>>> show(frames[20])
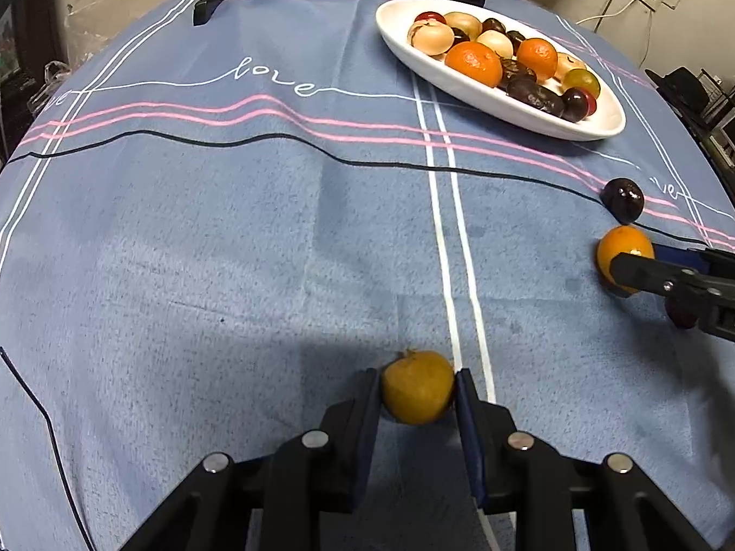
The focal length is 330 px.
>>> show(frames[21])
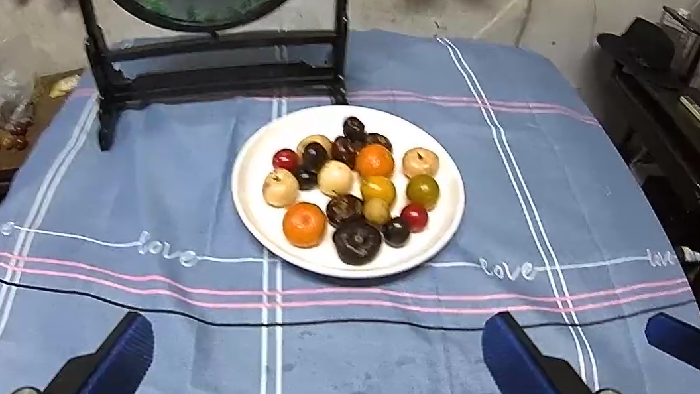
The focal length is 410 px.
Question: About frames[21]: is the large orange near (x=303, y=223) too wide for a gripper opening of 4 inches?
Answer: No.

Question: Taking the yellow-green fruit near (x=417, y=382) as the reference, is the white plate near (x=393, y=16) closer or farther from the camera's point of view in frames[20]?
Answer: farther

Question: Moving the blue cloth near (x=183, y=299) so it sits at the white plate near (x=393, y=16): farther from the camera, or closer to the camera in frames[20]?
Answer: farther

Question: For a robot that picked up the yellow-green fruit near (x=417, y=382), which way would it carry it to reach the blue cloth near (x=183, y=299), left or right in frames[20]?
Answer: left

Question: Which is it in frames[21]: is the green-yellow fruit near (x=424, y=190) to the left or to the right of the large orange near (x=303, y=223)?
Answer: right

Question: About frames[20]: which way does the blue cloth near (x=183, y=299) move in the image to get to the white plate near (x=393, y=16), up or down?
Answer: up

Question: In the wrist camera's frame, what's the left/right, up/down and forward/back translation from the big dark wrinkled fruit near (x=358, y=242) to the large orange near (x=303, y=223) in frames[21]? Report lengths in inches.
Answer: 2.1 left / 0.7 up / 0.1 forward

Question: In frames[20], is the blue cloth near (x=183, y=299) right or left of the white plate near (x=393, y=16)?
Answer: left

